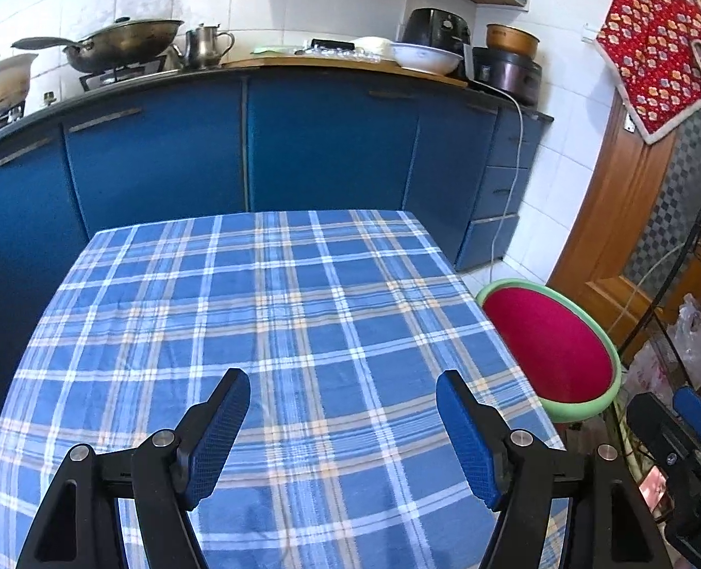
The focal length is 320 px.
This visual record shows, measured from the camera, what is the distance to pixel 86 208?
0.47 metres

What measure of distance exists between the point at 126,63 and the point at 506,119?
1203 mm

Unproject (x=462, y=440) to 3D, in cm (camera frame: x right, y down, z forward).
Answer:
(3.5, 4.8, 8.6)

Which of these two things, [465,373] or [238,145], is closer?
[465,373]

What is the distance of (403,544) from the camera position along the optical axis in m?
0.16

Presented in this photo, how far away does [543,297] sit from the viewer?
1.496 ft

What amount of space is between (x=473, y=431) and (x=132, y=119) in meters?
0.67

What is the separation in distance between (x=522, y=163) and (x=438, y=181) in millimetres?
532

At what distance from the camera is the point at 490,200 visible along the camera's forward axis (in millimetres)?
1183

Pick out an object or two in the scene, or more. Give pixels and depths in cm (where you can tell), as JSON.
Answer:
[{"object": "kettle", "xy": [206, 46], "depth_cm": 68.1}, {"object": "bowl", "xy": [426, 59], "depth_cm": 67.8}, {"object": "wok", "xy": [121, 41]}, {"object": "red bucket", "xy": [549, 345], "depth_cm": 46.9}]

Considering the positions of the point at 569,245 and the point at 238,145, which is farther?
the point at 569,245

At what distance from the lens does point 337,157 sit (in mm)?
732

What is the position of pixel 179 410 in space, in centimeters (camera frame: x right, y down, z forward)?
(-14.3, 10.6, 22.4)

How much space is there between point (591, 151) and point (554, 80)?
352 millimetres

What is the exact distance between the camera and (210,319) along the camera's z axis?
1.014ft

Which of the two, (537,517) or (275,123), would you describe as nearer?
(537,517)

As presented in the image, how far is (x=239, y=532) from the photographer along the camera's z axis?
157 millimetres

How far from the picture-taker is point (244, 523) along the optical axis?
6.41 inches
